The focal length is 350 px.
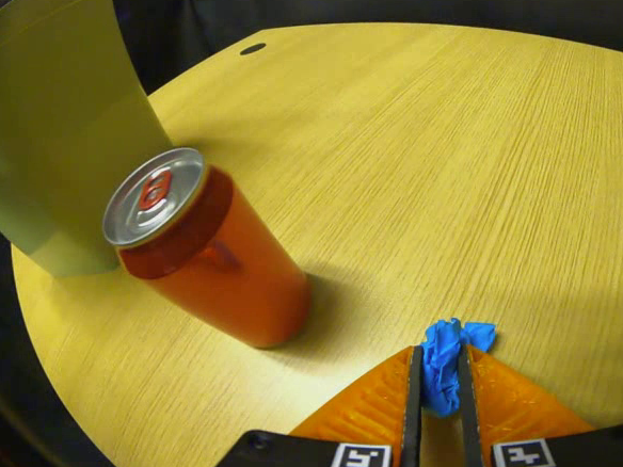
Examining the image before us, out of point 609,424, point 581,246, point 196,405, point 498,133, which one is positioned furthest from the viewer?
point 498,133

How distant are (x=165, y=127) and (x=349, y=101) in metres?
0.262

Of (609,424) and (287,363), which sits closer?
(609,424)

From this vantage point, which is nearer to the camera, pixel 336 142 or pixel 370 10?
pixel 336 142

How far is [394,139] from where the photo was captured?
10.14 inches

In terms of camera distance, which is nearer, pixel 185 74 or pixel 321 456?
pixel 321 456

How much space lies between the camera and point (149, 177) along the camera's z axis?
5.06 inches

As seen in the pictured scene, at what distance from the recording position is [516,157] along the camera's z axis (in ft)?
0.675

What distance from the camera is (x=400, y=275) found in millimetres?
181

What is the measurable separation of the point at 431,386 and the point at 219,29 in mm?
1032

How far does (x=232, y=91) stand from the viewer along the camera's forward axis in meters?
0.431

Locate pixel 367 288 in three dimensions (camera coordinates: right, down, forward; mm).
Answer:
(29, 33, 183)

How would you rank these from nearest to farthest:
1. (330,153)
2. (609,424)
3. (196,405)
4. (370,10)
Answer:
(609,424)
(196,405)
(330,153)
(370,10)

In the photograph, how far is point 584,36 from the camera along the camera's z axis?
0.348 metres

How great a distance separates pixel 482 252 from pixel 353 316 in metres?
0.080

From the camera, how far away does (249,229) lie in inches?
5.43

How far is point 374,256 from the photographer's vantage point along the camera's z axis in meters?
0.194

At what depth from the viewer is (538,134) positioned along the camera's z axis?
213 millimetres

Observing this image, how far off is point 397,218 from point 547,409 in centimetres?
15.2

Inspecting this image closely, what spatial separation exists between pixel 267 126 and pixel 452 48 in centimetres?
24.9

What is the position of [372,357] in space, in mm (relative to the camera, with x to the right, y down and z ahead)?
(26, 68, 158)

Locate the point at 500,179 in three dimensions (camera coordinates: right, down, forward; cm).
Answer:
(11.9, -4.1, 19.8)

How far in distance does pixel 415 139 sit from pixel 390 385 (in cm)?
20.7
